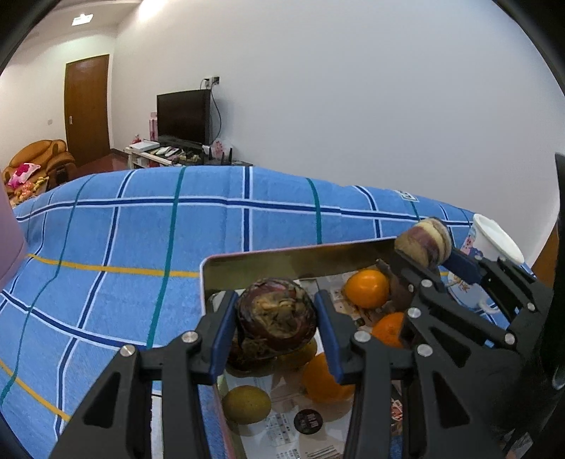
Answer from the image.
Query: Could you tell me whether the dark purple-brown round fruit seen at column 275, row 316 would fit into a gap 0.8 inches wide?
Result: no
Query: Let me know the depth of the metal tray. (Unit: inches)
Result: 6.9 inches
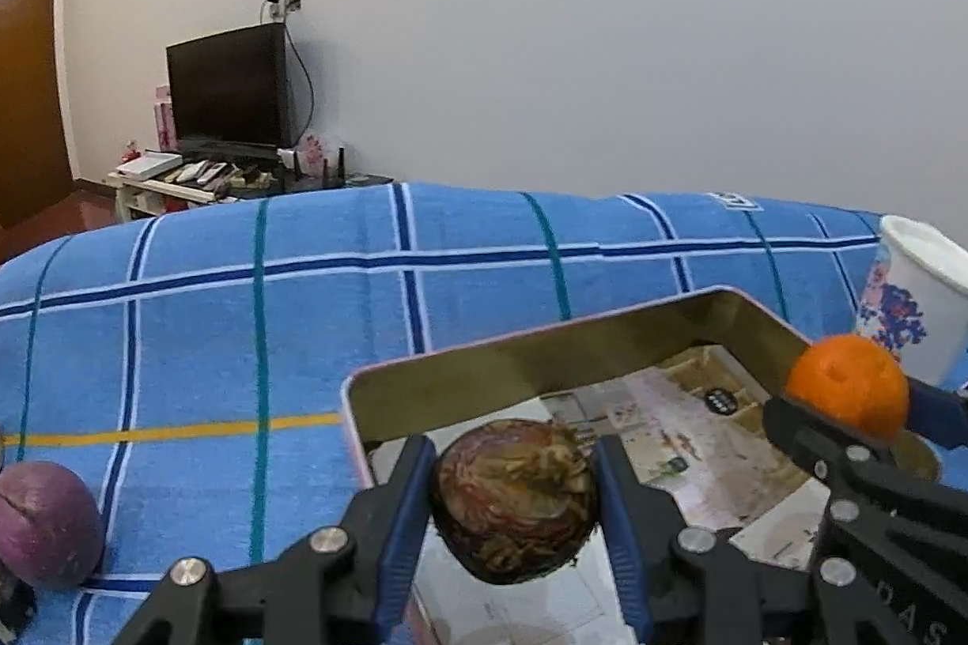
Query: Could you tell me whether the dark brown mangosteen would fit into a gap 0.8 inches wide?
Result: no
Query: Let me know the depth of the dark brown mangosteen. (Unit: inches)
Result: 3.8 inches
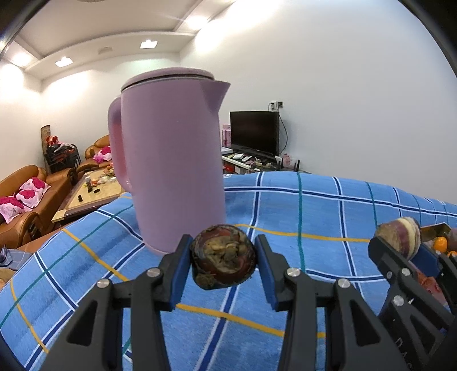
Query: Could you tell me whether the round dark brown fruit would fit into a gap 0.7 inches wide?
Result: no
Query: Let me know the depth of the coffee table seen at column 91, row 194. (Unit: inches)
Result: 47.8 inches
